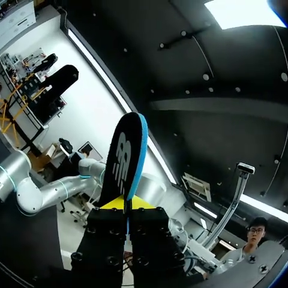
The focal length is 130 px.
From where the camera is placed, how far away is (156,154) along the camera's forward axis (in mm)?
3891

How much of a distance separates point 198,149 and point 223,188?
1537 mm

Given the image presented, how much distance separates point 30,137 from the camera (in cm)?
210.3

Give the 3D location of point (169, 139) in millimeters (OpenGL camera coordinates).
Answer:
(791, 140, -3873)

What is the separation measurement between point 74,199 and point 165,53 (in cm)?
387.1

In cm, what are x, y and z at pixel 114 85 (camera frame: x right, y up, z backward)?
(-67.0, 139.4, -272.1)

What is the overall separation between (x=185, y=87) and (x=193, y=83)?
0.243 metres

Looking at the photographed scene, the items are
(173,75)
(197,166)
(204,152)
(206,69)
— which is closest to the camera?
(206,69)

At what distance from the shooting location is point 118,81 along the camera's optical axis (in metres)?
2.803

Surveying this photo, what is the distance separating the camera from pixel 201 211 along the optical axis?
462.7 centimetres

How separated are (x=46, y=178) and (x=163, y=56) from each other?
355.2cm

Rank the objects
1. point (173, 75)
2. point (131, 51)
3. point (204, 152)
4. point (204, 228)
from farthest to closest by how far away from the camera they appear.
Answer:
point (204, 228) → point (204, 152) → point (131, 51) → point (173, 75)

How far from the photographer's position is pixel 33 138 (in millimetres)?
2056

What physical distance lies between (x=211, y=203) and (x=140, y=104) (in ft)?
13.185

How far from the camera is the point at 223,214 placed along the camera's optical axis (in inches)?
134.58

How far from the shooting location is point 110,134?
3286 mm

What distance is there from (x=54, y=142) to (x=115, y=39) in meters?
3.090

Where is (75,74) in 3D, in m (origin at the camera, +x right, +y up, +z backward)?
(-1.109, 1.205, -1.681)

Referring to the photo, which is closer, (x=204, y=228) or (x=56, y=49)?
(x=56, y=49)

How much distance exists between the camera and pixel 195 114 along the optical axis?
107.47 inches

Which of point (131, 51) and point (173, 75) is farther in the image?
point (131, 51)

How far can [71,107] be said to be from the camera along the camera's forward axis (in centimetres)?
258.1

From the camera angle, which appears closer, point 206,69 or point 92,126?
point 206,69
